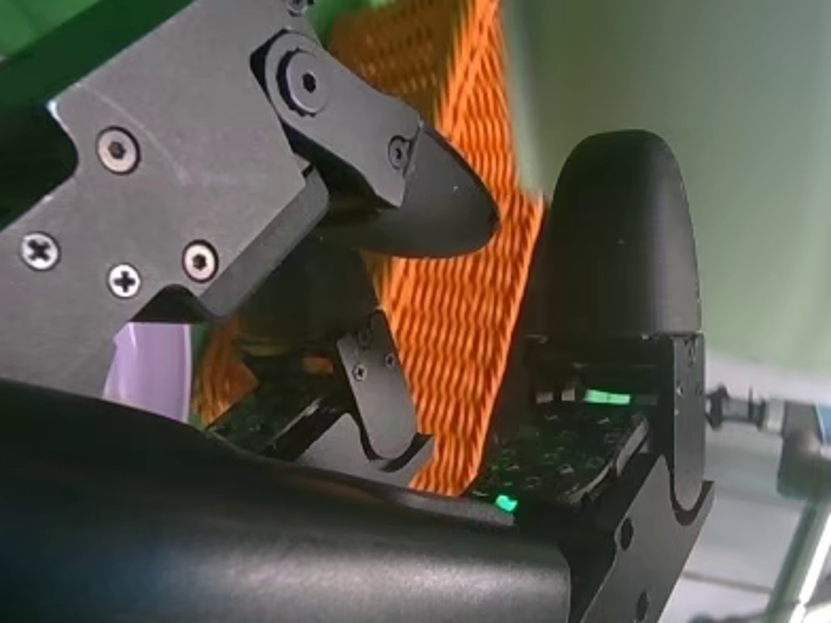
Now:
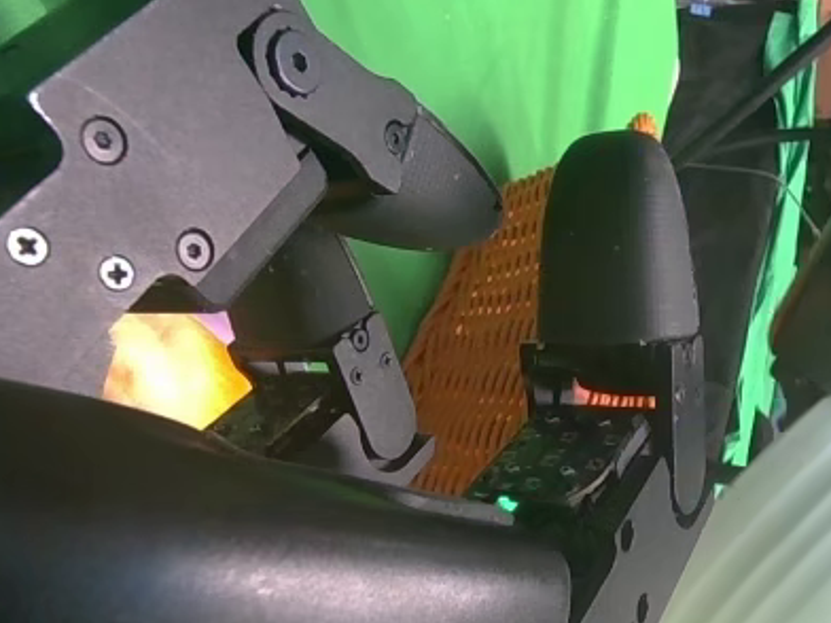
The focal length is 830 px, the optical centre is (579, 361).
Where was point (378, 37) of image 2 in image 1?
out of view
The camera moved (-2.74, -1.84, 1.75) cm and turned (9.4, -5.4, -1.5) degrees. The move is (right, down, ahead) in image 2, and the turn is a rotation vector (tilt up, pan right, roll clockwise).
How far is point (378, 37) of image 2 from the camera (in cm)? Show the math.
Same point in image 1: out of view, so can't triangulate
Depth by eye ≈ 32.0 cm
